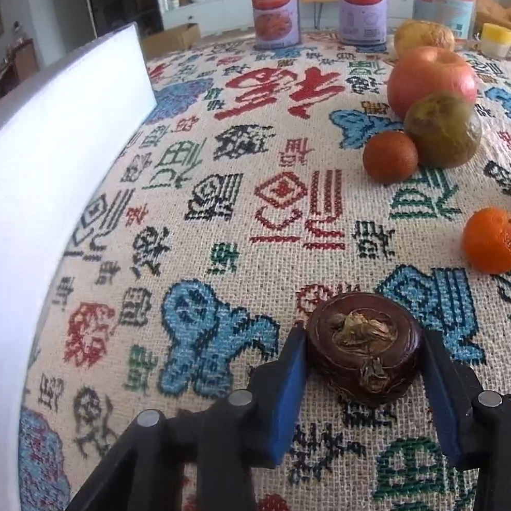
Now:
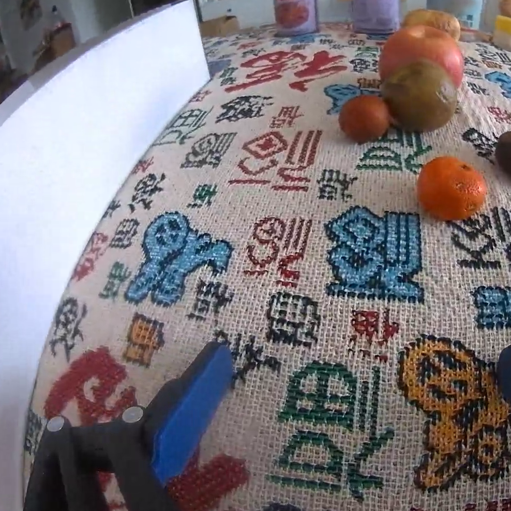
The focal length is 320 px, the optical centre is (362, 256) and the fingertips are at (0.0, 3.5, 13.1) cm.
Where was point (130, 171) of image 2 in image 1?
[119, 220]
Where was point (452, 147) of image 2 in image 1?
[477, 185]
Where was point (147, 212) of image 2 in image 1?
[157, 279]
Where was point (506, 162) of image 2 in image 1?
out of view
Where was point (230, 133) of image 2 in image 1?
[235, 174]
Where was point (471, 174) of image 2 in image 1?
out of view
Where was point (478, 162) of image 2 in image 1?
[506, 202]
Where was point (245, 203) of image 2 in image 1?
[277, 266]
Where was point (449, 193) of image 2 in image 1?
[499, 251]
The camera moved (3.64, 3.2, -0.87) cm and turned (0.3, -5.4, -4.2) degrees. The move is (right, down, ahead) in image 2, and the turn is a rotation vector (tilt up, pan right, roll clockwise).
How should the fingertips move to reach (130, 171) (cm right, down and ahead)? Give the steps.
In image 1: (119, 220)
Lens distortion: too large to triangulate
Estimated depth ≈ 18.7 cm
Right of the camera ≈ -17.4 cm
Down from the camera ≈ -6.3 cm
Offset = (right, down, depth) - fingertips = (-17.4, -6.3, 18.7) - (0.0, 3.5, 13.1) = (-17.4, -9.8, 5.6) cm
Would the fingertips close on that exact spot? no
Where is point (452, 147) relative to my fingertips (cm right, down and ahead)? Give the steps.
In image 1: (477, 185)
Lens distortion: small
Corrected for the turn = (477, 185) rotated by (-0.3, 5.4, 4.2) degrees = (517, 194)
Disparity in x = 517 - 452 = 65 px
Pixels from centre = 517 - 362 = 155 px
Depth = (focal length × move right - pixels from centre × move ahead) / disparity = (320 × 3.64 - 155 × (-0.87)) / 65 = (1164.8 - (-134.85)) / 65 = 1299.65 / 65 = 20.0 cm
Right of the camera ≈ 6.0 cm
Down from the camera ≈ -7.3 cm
Offset = (right, down, depth) - fingertips = (6.0, -7.3, 20.0) - (0.0, 3.5, 13.1) = (6.0, -10.8, 6.9) cm
Would the fingertips close on that exact spot? no
